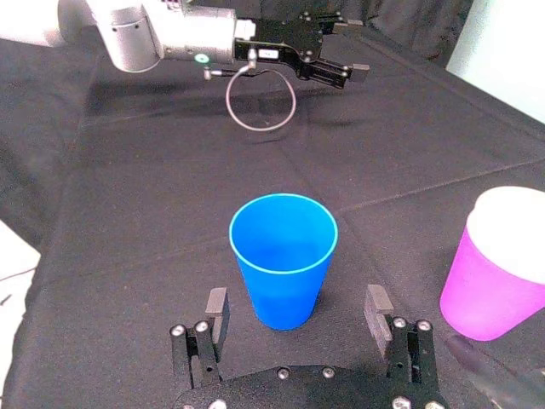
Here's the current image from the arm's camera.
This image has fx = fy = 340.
Distance (the purple cup seen at (493, 294), the blue cup seen at (283, 260)): 13.5cm
longest extent of the blue cup seen at (283, 260): 8.8cm
the blue cup seen at (283, 260) width: 5.8cm
